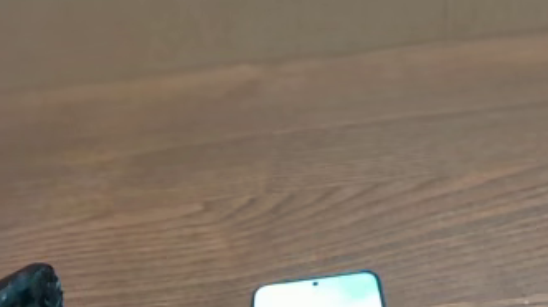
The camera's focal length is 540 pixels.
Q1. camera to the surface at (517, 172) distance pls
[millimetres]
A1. The surface at (517, 172) sits about 387 mm away.

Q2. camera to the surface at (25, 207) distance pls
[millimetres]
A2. The surface at (25, 207) sits about 454 mm away.

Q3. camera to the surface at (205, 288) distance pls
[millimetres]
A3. The surface at (205, 288) sits about 347 mm away.

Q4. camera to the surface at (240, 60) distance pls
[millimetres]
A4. The surface at (240, 60) sits about 629 mm away.

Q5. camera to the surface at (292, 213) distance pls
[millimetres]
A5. The surface at (292, 213) sits about 392 mm away.

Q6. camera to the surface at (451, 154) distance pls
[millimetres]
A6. The surface at (451, 154) sits about 420 mm away.

